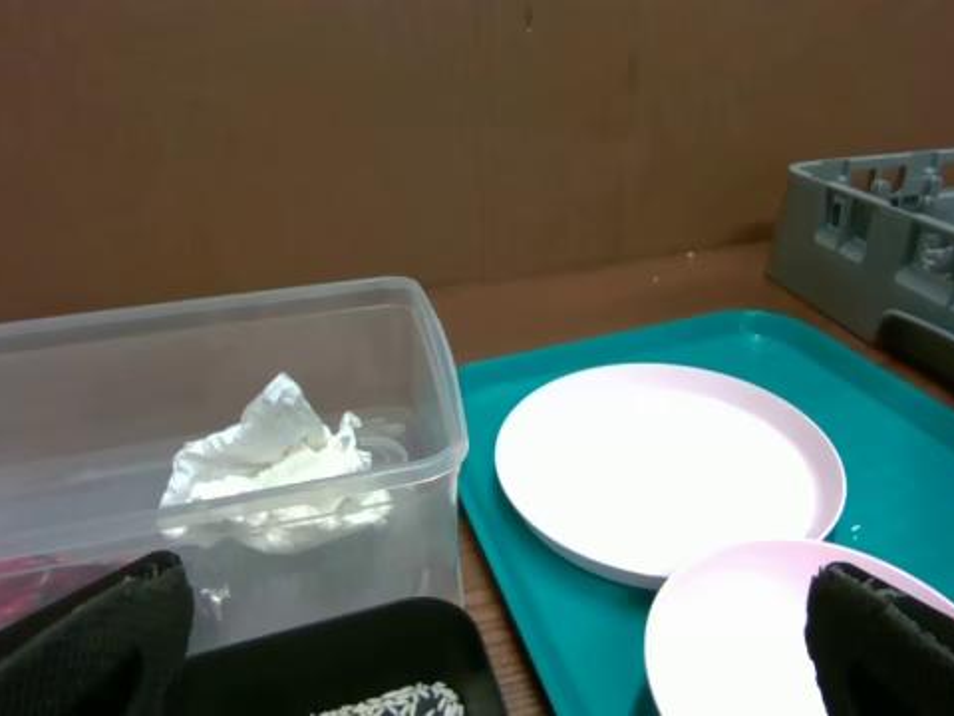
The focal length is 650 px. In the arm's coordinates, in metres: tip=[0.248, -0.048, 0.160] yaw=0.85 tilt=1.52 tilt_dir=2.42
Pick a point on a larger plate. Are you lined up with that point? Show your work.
Larger plate: pixel (662, 464)
Going straight down, the gripper lands: below the picture
Error right in the picture ~ 0.088 m
Error up in the picture ~ 0.229 m
Picture right, in the arm's axes = (cos(yaw), sin(yaw)) = (cos(0.85), sin(0.85)) = (0.660, 0.751)
Picture up, in the arm's axes = (-sin(yaw), cos(yaw)) = (-0.751, 0.660)
Move = error right * picture right + error up * picture up = 0.088 * (0.660, 0.751) + 0.229 * (-0.751, 0.660) = (-0.114, 0.217) m
Goal = tip + move = (0.248, -0.048) + (-0.114, 0.217) = (0.134, 0.169) m
Length of the move = sqrt((-0.114)**2 + 0.217**2) = 0.245 m
Lined up (within 0.02 m)? 0.245 >= 0.02, so no
